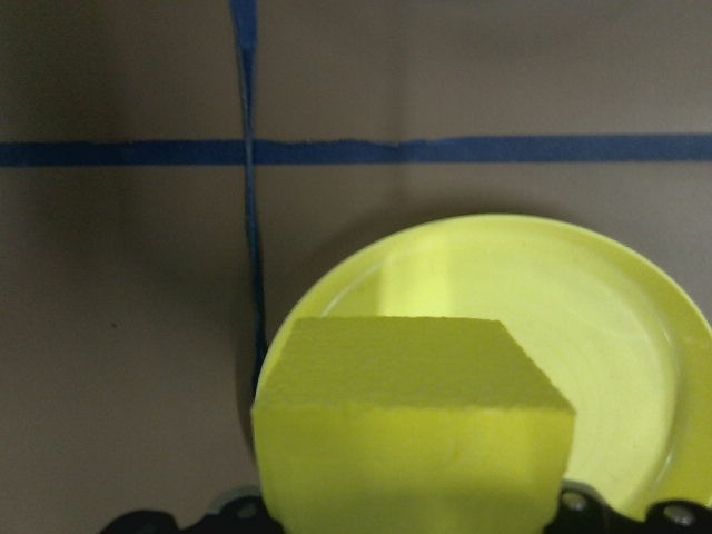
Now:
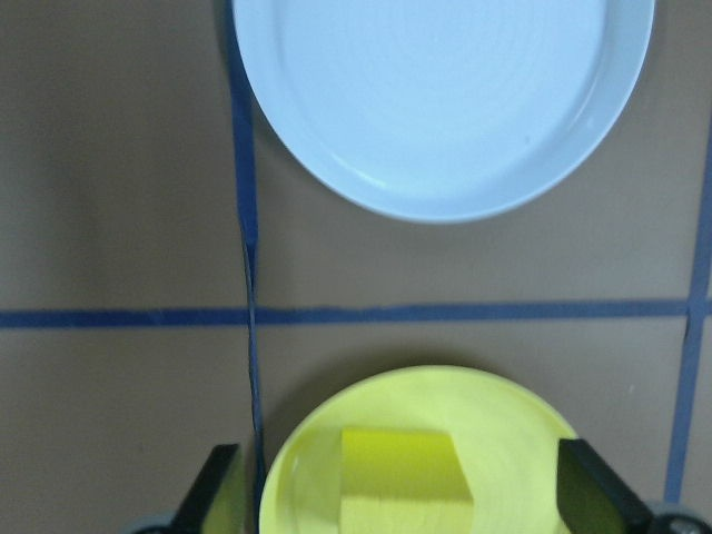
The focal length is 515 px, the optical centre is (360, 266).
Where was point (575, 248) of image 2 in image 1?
out of view
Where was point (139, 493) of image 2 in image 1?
[119, 382]
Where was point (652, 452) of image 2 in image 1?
out of view
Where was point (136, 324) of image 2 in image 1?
[103, 162]
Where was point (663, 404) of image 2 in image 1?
out of view
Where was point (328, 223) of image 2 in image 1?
[352, 14]
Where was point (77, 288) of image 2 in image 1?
[28, 113]
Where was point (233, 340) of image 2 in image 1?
[224, 184]
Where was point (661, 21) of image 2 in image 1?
out of view
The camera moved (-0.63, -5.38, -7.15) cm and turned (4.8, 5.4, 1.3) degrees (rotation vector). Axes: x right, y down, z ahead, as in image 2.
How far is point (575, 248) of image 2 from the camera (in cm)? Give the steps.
Match in image 1: out of view, so can't triangulate
Depth ≈ 27.0 cm
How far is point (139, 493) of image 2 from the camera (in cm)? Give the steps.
Match in image 1: (119, 382)
Lens distortion: small
Corrected for the turn = (119, 382) rotated by (-4.8, -5.4, -1.3) degrees = (54, 442)
Parallax in x = 54 − 139 = -85 px
Pixels from centre = 54 − 360 = -306 px
Depth = (focal length × move right − pixels from centre × move ahead) / parallax = (515 × (-0.63) − (-306) × (-7.15)) / (-85) = (-324.45 − 2187.9) / (-85) = -2512.35 / (-85) = 29.6 cm
